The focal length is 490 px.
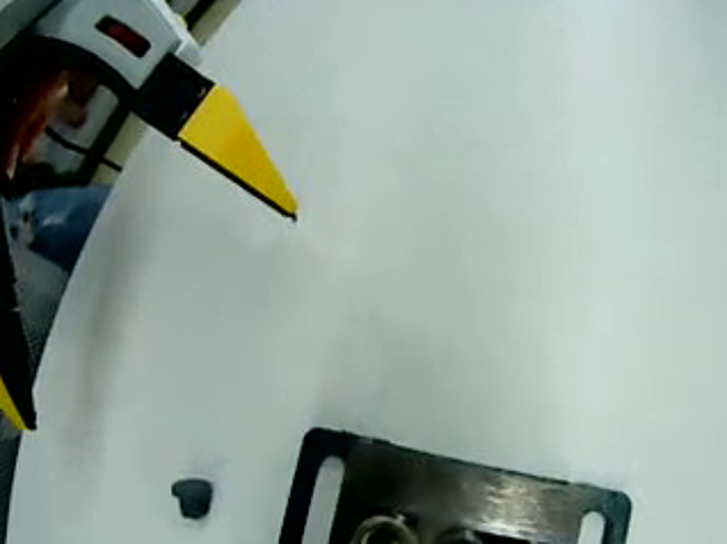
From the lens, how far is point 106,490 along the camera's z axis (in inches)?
8.01

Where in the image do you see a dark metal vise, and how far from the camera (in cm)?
(485, 494), 13.6 cm

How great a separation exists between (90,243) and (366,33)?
223 mm

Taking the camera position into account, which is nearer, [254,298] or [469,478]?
[469,478]

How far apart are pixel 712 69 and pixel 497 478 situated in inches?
12.06

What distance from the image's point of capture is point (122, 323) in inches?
9.47

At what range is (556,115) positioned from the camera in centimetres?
24.7

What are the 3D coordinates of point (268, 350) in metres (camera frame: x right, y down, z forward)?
(-0.044, 0.035, 0.217)

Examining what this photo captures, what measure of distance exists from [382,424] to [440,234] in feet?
0.299

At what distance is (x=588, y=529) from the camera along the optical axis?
0.154 m

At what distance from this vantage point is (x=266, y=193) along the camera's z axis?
147 mm

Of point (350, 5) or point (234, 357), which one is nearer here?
point (234, 357)

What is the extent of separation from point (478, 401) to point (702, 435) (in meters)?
0.103

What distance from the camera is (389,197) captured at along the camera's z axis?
9.44 inches

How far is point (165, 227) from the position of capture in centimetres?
26.1

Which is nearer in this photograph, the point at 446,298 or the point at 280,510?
the point at 280,510

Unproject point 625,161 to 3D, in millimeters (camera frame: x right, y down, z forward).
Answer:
(136, -63, 227)

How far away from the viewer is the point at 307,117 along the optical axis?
275mm
